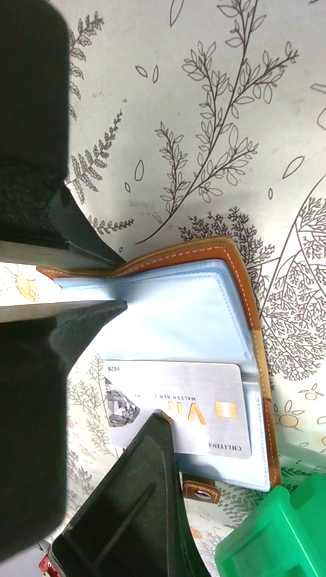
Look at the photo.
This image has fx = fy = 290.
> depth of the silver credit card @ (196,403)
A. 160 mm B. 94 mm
A
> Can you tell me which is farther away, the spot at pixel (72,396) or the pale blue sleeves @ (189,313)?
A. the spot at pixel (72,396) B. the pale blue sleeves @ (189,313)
A
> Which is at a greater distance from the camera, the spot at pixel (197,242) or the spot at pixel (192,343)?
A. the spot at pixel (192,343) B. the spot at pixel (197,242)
A
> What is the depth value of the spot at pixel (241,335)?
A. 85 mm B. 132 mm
B
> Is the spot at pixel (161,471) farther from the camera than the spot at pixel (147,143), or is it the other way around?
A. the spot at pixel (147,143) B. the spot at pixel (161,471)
B
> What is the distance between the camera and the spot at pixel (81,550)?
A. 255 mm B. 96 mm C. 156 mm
C
